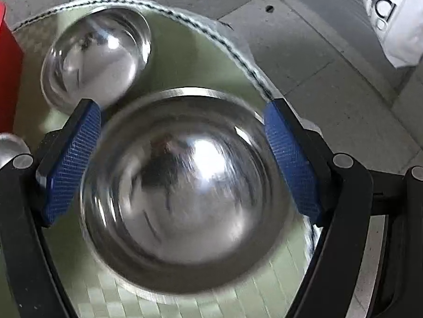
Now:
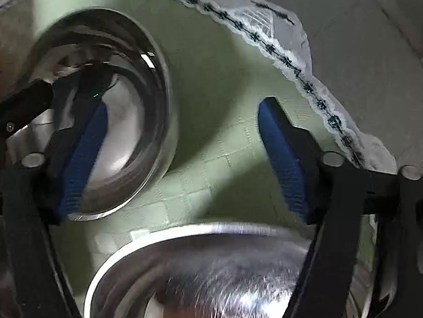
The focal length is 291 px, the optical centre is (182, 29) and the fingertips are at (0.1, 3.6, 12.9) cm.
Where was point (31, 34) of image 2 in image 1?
[54, 38]
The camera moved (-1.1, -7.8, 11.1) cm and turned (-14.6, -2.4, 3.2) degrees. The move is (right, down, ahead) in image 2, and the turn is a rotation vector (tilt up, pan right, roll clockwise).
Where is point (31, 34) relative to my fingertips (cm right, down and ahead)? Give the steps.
Same point in image 1: (54, 38)
Lens distortion: large, but it has little effect on this depth
Without the rotation = (54, 38) rotated by (14.6, 2.4, -3.2) degrees = (64, -30)
Parallax in y = -30 - 34 = -64 px
Pixels from centre = -30 - 29 = -59 px
Depth = (focal length * move down - pixels from centre * move ahead) / parallax = (291 * (-7.8) - (-59) * 11.1) / (-64) = (-2269.8 - (-654.9)) / (-64) = -1614.9 / (-64) = 25.2 cm
Right of the camera ~ -14.4 cm
Down from the camera ~ 0.5 cm
From the fingertips = (right, down, depth) - fingertips = (-14.4, 0.5, 25.2) - (0.1, 3.6, 12.9) = (-14.5, -3.1, 12.3) cm
Between the fingers? no
